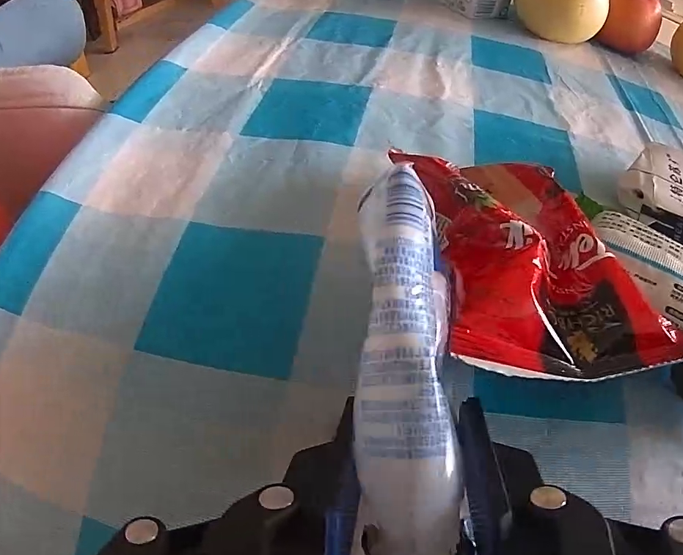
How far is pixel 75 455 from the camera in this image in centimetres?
11.7

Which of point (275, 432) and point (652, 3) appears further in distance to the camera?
point (652, 3)

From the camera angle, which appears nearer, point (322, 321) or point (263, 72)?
point (322, 321)

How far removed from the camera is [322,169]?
0.631 ft

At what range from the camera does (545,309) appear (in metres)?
0.120

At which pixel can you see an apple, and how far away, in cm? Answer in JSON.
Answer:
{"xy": [633, 16], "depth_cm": 28.6}

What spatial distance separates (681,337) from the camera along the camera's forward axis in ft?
0.347

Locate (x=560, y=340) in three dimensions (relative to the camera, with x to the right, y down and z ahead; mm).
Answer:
(60, 17, 114)

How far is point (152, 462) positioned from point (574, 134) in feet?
0.841

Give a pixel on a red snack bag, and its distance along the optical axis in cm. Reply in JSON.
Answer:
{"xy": [532, 271], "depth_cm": 11.7}

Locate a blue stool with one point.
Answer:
[16,34]

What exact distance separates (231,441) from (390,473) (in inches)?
2.40

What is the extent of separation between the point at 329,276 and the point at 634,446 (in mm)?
122

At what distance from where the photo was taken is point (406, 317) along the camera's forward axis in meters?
0.097

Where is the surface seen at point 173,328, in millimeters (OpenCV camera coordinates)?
(-57, 16, 145)

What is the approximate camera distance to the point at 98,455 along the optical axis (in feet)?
0.387

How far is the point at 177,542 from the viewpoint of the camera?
0.232 feet

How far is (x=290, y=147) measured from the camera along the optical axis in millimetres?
201

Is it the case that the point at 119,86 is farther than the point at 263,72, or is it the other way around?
the point at 119,86

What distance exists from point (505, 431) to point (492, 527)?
0.065m
